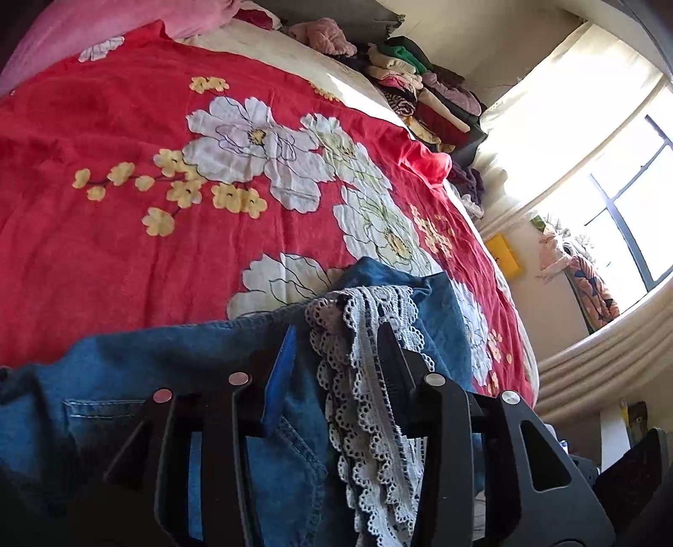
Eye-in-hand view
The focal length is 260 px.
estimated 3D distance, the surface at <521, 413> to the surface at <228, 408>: 8.7 cm
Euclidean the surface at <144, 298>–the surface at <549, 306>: 186.4 cm
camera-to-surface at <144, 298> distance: 10.8 cm
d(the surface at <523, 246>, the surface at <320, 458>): 183.0 cm
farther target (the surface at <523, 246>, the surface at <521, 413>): the surface at <523, 246>
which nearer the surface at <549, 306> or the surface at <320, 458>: the surface at <320, 458>
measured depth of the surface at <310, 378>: 12.3 cm
